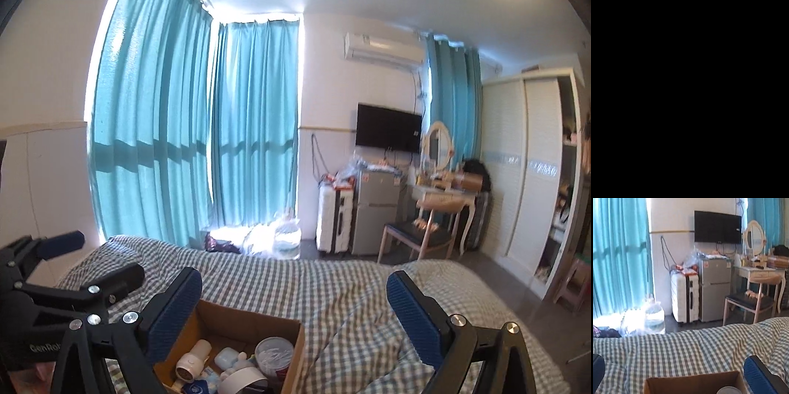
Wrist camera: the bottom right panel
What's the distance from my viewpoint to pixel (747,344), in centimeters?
roughly 61.2cm
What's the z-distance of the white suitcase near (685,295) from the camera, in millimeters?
roughly 2018mm
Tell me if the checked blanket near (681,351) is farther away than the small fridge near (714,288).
no
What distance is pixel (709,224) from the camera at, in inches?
roughly 86.4in
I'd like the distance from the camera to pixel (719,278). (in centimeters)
roughly 211.8cm
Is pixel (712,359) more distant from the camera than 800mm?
no
